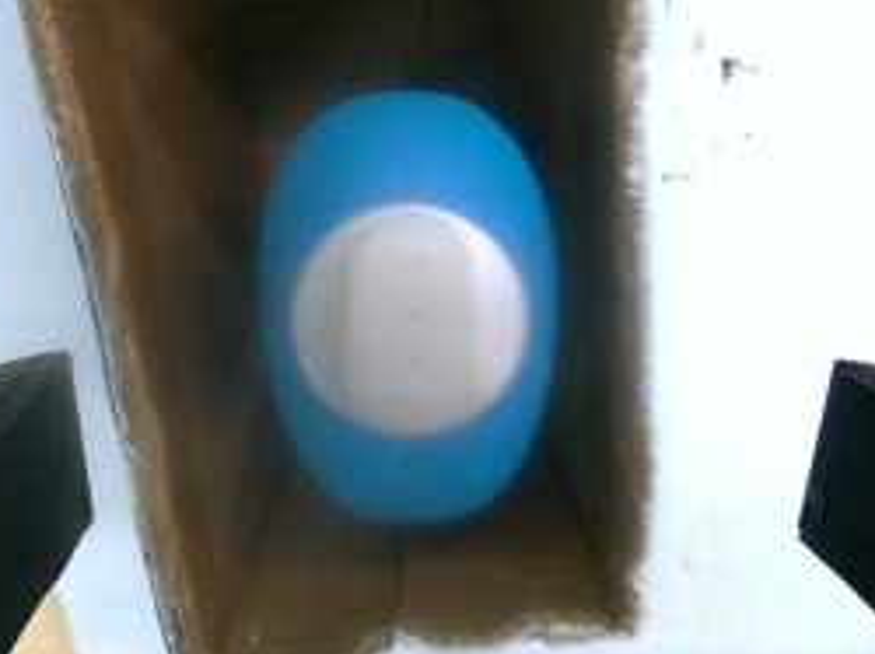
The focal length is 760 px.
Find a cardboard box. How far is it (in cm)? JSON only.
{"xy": [204, 36], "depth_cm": 22.2}
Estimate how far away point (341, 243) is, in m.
0.133
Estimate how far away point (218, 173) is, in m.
0.218
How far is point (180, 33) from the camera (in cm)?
19.8
